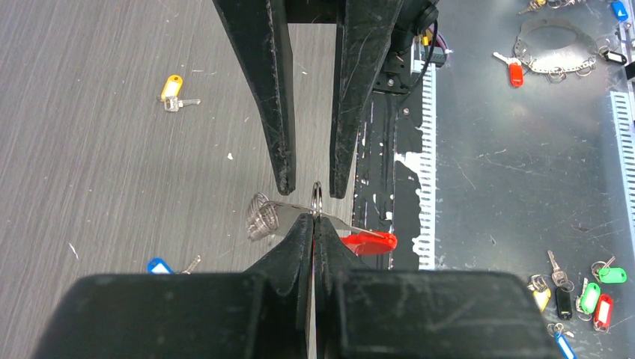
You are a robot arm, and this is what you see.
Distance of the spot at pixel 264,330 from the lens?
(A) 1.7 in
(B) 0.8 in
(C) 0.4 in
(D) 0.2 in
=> (A)
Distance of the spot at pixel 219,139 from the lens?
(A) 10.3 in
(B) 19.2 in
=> (B)
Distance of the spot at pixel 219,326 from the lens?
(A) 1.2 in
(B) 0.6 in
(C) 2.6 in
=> (A)
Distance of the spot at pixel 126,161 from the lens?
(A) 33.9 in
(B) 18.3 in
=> (B)
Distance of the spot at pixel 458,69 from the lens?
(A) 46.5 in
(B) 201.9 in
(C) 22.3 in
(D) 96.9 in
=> (C)
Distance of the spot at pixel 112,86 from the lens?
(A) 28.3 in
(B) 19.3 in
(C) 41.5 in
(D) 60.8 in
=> (B)
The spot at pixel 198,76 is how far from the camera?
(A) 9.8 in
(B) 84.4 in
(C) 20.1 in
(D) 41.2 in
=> (C)
